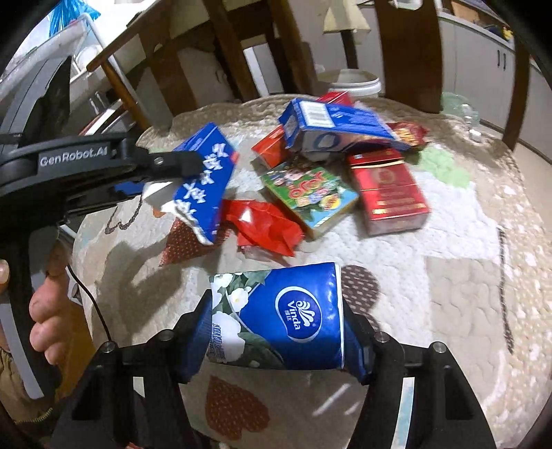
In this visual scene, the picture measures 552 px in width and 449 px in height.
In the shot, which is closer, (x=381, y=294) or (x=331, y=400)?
(x=331, y=400)

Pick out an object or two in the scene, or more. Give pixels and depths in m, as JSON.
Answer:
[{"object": "green picture box", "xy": [310, 193], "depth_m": 0.186}, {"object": "blue Vinda tissue pack", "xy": [286, 321], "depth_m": 0.089}, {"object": "crumpled red wrapper", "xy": [265, 227], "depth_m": 0.186}, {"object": "white bucket", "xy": [355, 86], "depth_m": 0.600}, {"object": "blue carton", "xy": [331, 127], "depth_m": 0.167}, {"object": "red cigarette pack", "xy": [390, 193], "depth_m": 0.155}]

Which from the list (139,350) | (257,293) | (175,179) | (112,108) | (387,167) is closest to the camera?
(139,350)

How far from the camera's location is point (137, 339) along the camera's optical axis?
0.171m

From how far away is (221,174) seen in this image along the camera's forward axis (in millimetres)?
164

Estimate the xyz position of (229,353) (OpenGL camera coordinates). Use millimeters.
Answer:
(-21, -56, -91)

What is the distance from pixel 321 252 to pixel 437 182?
0.156 meters

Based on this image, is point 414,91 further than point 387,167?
Yes

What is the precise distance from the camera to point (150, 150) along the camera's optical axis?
0.467 metres

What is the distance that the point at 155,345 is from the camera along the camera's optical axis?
0.209ft

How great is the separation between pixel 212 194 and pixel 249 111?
262 millimetres

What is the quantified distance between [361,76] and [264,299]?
3.483ft

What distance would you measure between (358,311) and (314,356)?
0.066m

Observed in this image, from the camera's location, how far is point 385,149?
0.183m

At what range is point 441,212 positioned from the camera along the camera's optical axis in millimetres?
153

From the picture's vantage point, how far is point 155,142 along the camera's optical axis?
48.7 centimetres

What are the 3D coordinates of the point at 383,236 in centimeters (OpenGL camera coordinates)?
(9.4, 0.1, -16.2)

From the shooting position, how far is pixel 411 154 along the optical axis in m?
0.205
